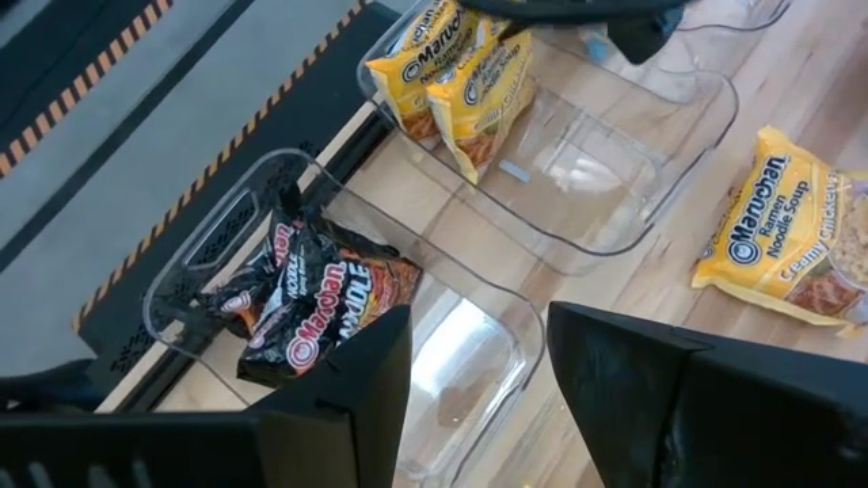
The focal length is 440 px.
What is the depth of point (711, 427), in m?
0.052
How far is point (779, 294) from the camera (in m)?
0.338
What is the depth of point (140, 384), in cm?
39.2
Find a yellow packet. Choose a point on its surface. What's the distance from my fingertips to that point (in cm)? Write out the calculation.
Where the fingertips would meet: pixel (478, 325), depth ≈ 11.0 cm
Yellow packet: pixel (784, 256), depth ≈ 33.9 cm
Forward = object depth - fingertip depth = 33.9 - 11.0 = 22.9 cm
Right of the fingertips ≈ 26.0 cm
Down from the fingertips ≈ -1.3 cm
Total distance = √(forward² + right² + down²) = √(22.9² + 26.0² + (-1.3)²) = 34.7 cm
